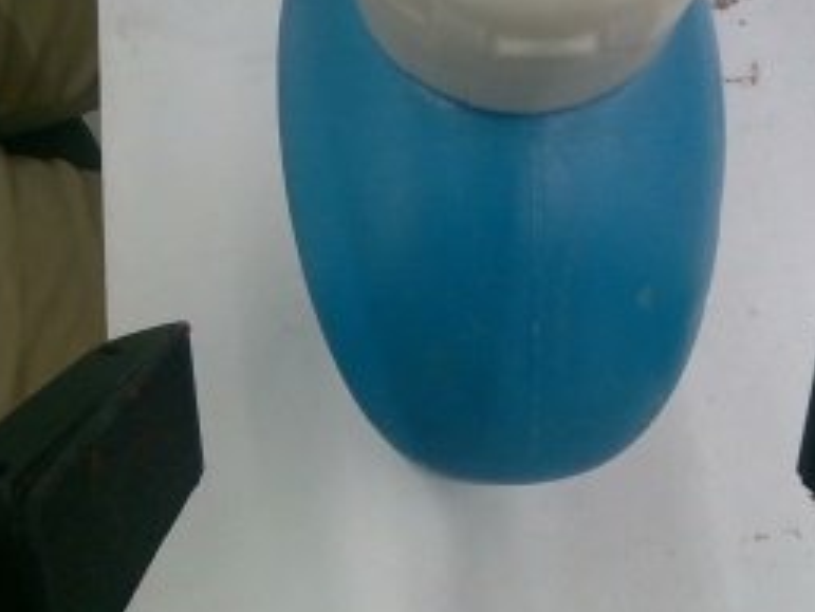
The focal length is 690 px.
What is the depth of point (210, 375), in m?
0.232
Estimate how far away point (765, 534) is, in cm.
22.3
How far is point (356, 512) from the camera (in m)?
0.222
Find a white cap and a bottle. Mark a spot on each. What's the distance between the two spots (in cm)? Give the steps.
White cap: at (521, 20), depth ≈ 5.2 cm
Bottle: at (502, 106), depth ≈ 6.0 cm
Gap across the image ≈ 0.4 cm
Depth gap = 6.0 - 5.2 = 0.8 cm
Straight-line distance = √(gap across the image² + depth gap²) = √(0.4² + 0.8²) = 0.9 cm
